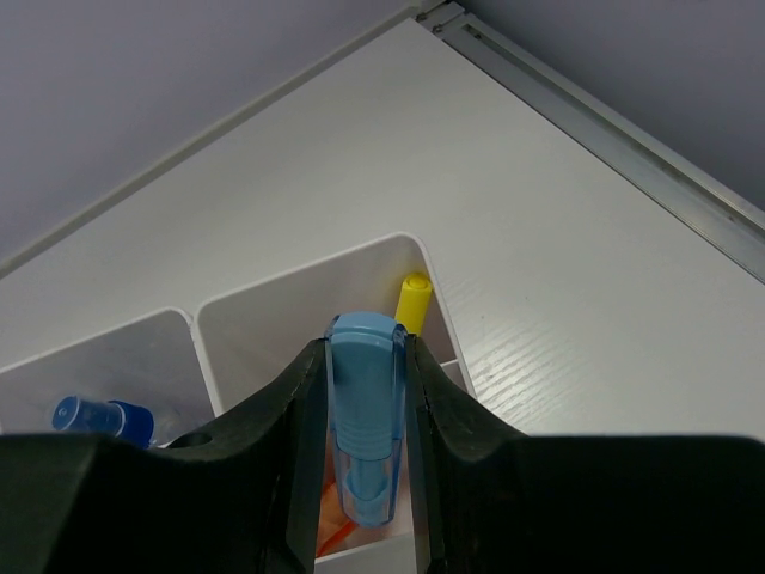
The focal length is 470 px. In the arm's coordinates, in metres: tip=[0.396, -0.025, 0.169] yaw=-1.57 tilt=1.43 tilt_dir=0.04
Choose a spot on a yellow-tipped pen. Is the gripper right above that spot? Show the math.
Yellow-tipped pen: at (412, 299)
Going straight down, the gripper lands at: (368, 351)
Gap right in the image ≈ 0.008 m
Gap up in the image ≈ 0.038 m
Image right, in the arm's axes = (cos(yaw), sin(yaw)) = (cos(-1.57), sin(-1.57)) = (0.001, -1.000)
Image up, in the arm's axes = (-sin(yaw), cos(yaw)) = (1.000, 0.001)
Move = gap right × image right + gap up × image up = 0.008 × (0.001, -1.000) + 0.038 × (1.000, 0.001) = (0.038, -0.008) m
Target = tip + move = (0.396, -0.025) + (0.038, -0.008) = (0.434, -0.033) m
Distance to move = √(0.038² + (-0.008)²) = 0.039 m
Lined up (within 0.02 m)? 0.039 ≥ 0.02, so no
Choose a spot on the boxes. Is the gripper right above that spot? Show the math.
Boxes: at (299, 293)
Going straight down, the gripper lands at: (368, 351)
Gap right in the image ≈ -0.036 m
Gap up in the image ≈ 0.038 m
Image right, in the arm's axes = (cos(yaw), sin(yaw)) = (cos(-1.57), sin(-1.57)) = (0.001, -1.000)
Image up, in the arm's axes = (-sin(yaw), cos(yaw)) = (1.000, 0.001)
Move = gap right × image right + gap up × image up = -0.036 × (0.001, -1.000) + 0.038 × (1.000, 0.001) = (0.038, 0.036) m
Target = tip + move = (0.396, -0.025) + (0.038, 0.036) = (0.434, 0.011) m
Distance to move = √(0.038² + 0.036²) = 0.052 m
Lined up (within 0.02 m)? 0.052 ≥ 0.02, so no
